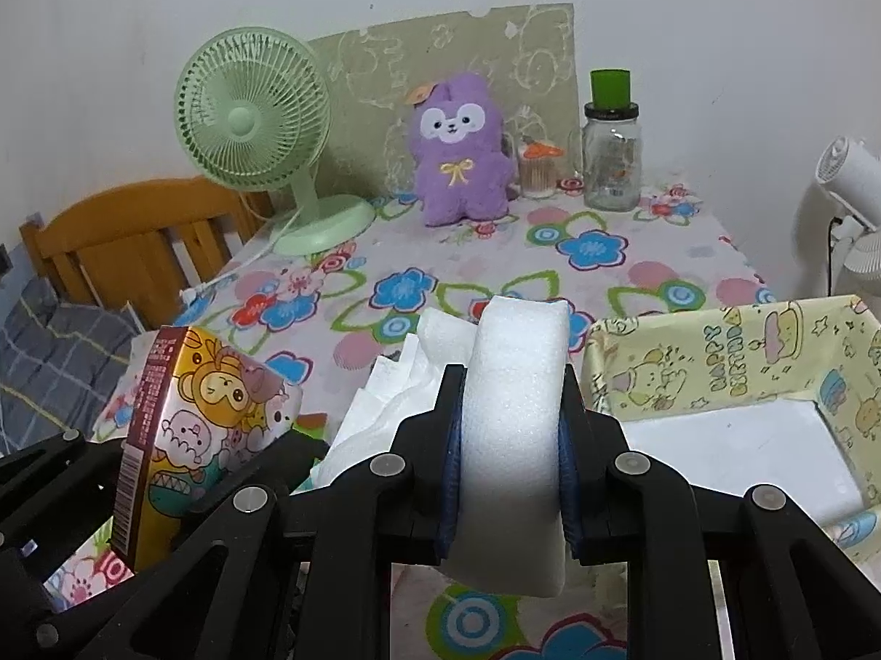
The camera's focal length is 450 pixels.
The real width of the purple plush toy is roughly 0.123 m.
The distance between the lens and the green desk fan is 0.430 m.
Measured from the camera, the farther of the purple plush toy and the wooden headboard is the wooden headboard.
